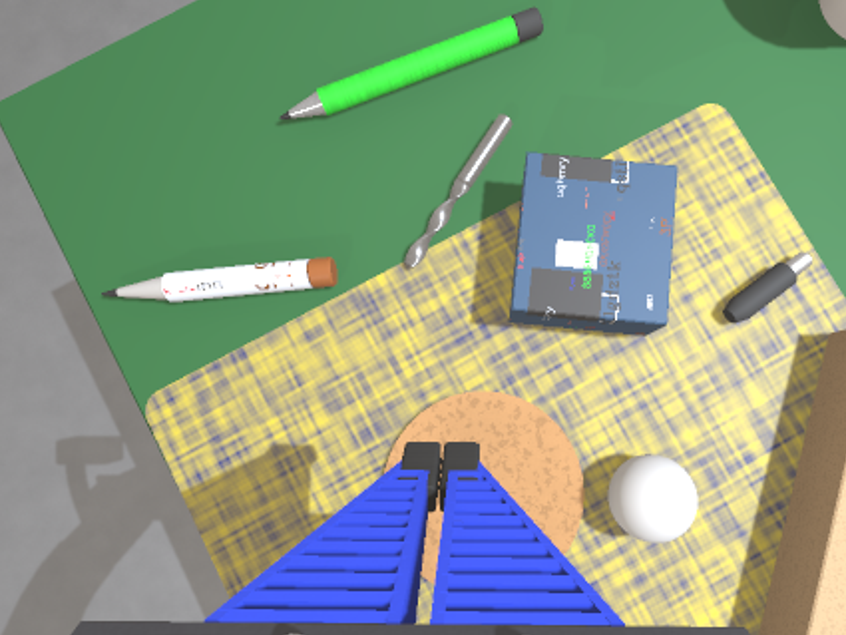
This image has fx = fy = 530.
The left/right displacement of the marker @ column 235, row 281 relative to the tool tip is eleven centimetres left.
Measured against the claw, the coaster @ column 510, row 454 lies right.
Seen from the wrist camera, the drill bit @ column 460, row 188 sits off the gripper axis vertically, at four centimetres up.
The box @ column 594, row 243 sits twenty-five centimetres from the camera.
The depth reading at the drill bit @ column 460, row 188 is twenty-eight centimetres.
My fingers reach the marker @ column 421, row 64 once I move two centimetres left, nine centimetres up and twenty-one centimetres forward.
